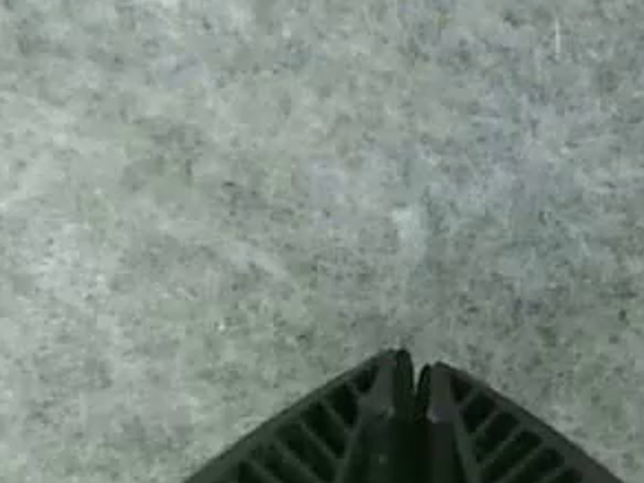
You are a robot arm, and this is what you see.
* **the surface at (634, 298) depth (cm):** 13.6
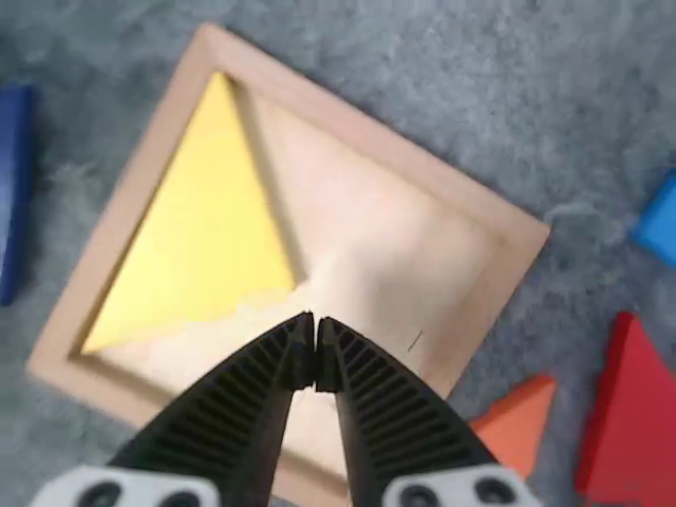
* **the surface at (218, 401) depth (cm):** 9.4
